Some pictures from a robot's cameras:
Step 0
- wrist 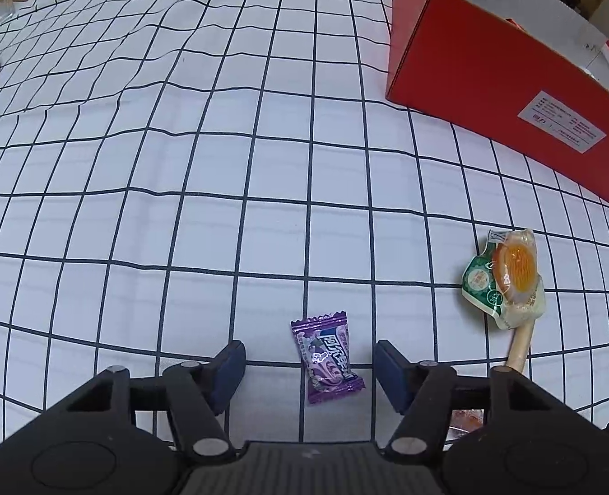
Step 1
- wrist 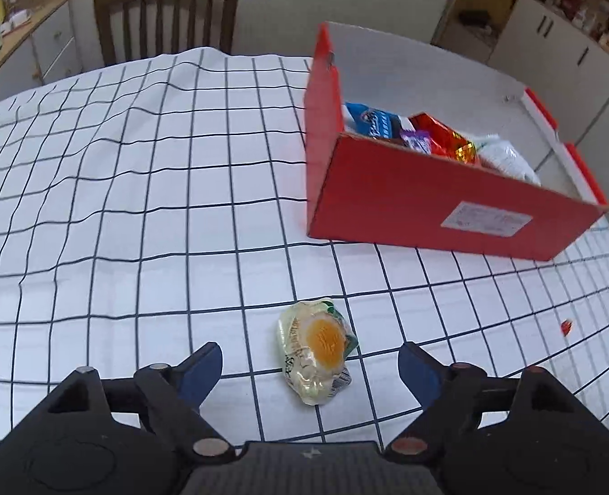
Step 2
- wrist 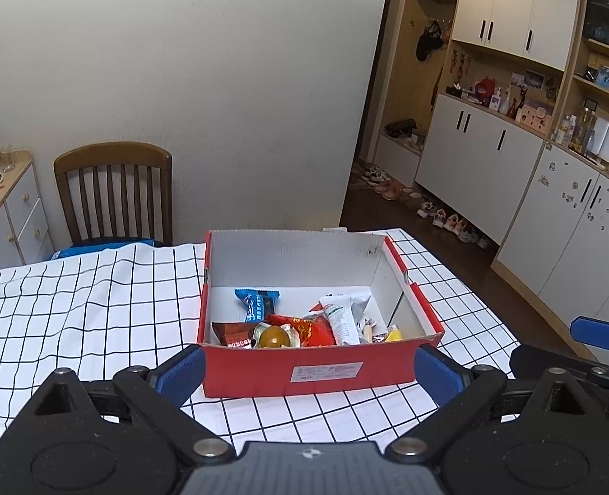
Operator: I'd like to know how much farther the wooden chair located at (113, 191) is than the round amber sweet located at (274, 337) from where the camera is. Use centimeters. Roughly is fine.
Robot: 68 cm
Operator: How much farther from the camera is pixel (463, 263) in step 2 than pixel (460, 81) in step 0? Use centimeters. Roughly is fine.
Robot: 190 cm
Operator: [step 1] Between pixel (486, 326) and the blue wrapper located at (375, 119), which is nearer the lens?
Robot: pixel (486, 326)
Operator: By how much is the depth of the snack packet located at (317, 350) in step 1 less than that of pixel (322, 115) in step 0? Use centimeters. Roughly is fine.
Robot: 5 cm
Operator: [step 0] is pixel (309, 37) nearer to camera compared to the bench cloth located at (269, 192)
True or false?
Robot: false
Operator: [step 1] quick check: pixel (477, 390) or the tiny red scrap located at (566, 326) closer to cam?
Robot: pixel (477, 390)
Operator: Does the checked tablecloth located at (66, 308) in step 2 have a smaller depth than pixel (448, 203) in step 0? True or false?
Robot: false
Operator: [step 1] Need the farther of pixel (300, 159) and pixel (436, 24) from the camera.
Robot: pixel (436, 24)
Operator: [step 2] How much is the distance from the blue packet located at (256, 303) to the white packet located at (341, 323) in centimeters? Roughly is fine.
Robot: 12 cm
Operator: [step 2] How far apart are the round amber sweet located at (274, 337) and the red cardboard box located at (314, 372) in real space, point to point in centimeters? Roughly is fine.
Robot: 6 cm
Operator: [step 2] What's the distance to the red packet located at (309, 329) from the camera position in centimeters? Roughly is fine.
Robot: 40 cm
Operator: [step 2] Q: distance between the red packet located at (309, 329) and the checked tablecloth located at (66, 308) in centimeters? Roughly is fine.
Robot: 38 cm
